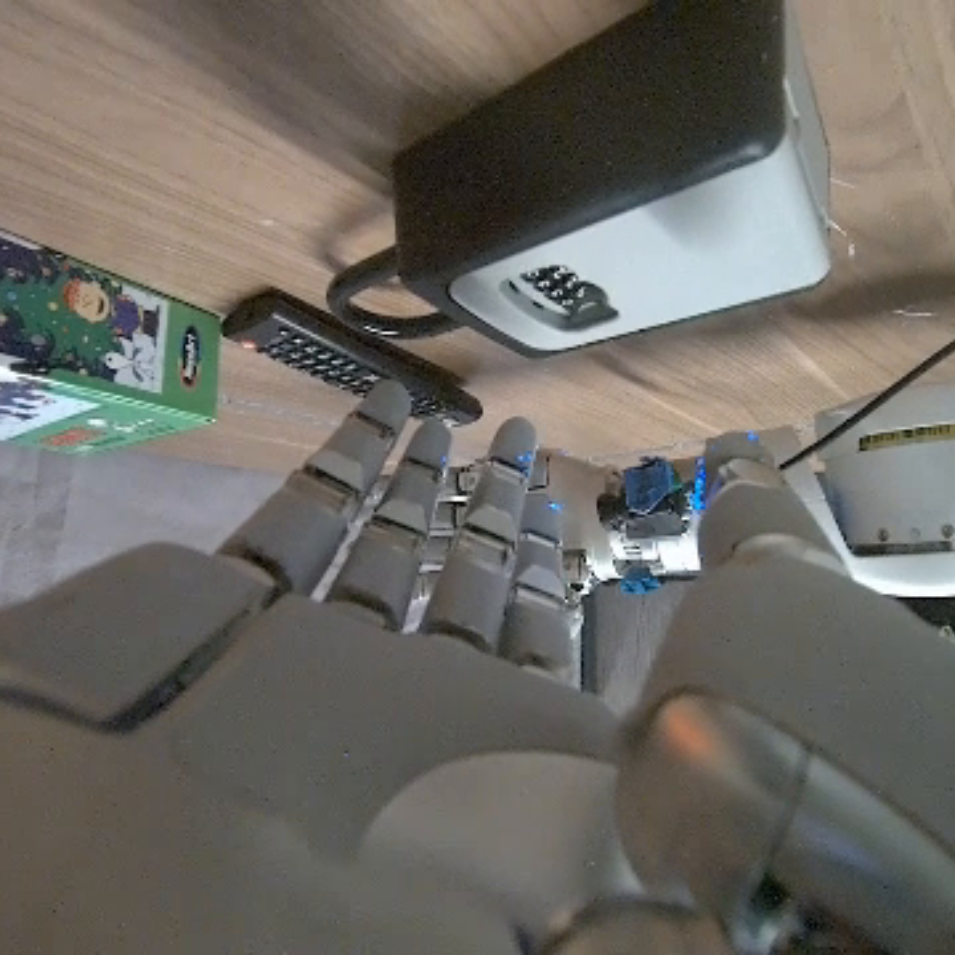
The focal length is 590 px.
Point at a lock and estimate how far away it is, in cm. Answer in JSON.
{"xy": [616, 187], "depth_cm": 15.6}
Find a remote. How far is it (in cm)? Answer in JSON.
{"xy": [338, 356], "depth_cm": 32.1}
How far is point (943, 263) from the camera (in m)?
0.26
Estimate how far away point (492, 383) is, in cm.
41.9
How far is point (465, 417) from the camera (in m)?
0.42
